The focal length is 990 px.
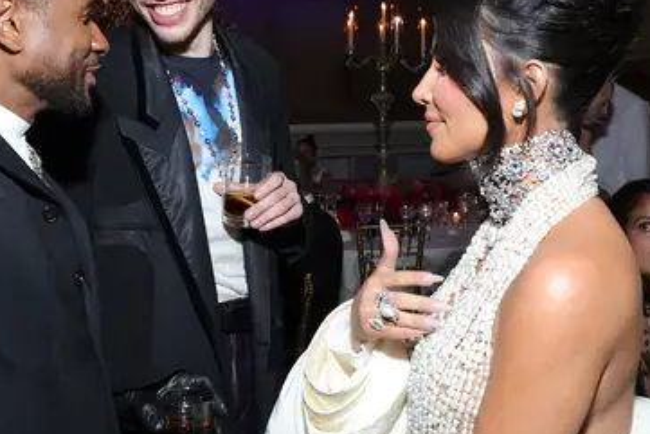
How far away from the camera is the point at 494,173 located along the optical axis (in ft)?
4.97

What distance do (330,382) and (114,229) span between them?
718 millimetres

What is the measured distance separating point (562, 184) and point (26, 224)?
0.77 meters

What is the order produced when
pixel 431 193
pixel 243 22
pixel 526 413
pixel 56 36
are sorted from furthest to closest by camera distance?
1. pixel 243 22
2. pixel 431 193
3. pixel 56 36
4. pixel 526 413

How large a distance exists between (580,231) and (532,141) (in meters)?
0.16

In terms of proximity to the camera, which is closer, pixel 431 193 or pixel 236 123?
pixel 236 123

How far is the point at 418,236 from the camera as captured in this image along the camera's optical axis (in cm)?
434

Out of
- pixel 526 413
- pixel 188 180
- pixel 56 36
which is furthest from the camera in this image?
pixel 188 180

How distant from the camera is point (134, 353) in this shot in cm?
216

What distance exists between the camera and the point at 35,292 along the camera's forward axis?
1366mm

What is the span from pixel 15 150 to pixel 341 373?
0.67 m

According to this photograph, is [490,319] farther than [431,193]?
No

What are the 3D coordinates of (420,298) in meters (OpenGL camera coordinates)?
(0.14, -0.12, -1.53)

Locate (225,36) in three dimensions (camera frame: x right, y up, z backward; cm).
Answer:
(-25, 45, -244)

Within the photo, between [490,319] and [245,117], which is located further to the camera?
[245,117]

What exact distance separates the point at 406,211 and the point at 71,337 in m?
3.54

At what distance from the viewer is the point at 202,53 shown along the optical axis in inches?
94.2

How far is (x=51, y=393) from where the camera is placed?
1.38 metres

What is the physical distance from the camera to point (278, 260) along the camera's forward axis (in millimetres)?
2394

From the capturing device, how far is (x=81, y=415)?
143 cm

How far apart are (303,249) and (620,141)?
9.42ft

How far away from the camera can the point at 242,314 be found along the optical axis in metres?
2.31

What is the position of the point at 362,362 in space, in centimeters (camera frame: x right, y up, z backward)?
(6, -24, -168)
